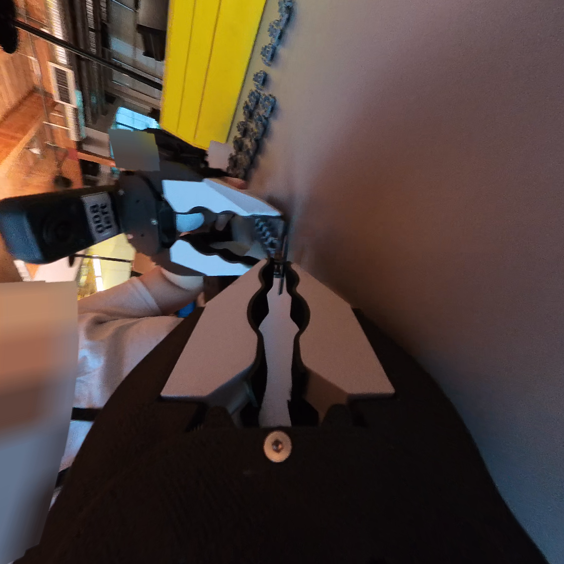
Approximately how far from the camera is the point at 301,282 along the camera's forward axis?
0.364 feet

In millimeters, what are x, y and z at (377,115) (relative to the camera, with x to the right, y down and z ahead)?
(47, -83, 118)

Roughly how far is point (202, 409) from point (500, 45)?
14.2cm

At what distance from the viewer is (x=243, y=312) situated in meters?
0.093

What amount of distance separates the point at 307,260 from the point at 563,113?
0.117 meters

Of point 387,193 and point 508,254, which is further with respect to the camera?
point 387,193

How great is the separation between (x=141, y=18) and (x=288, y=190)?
670.5 centimetres

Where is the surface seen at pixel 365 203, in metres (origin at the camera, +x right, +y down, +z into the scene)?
(0.042, -0.040, 0.120)

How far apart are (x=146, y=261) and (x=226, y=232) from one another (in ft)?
9.243

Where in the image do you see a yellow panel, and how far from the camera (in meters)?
[204,65], 0.321 meters

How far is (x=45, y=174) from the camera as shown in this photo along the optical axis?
195.42 inches

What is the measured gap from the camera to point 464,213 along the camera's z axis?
0.081 meters

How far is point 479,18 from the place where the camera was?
81 millimetres

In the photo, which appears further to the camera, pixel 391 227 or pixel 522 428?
pixel 391 227

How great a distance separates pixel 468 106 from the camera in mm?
82

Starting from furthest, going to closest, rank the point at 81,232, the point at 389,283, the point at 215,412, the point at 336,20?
the point at 81,232 → the point at 336,20 → the point at 389,283 → the point at 215,412

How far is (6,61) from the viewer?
12.452 ft

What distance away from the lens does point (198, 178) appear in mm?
180
